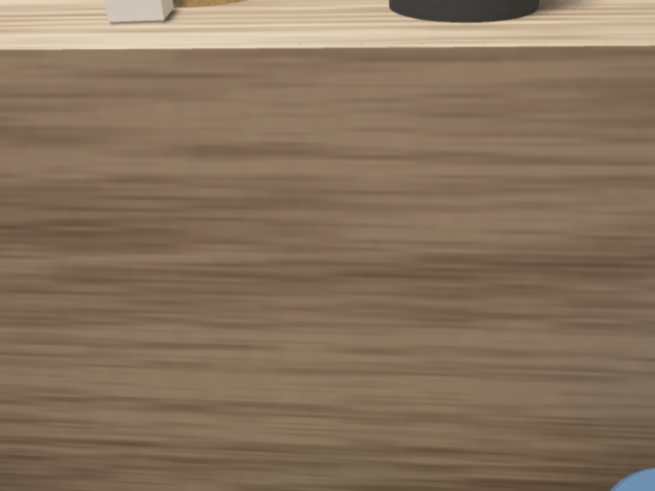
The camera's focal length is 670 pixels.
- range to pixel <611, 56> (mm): 231
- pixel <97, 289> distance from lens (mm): 303
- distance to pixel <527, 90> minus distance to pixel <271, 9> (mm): -53
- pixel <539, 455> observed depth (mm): 335
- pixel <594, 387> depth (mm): 309
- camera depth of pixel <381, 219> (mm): 272
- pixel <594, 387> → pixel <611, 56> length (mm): 153
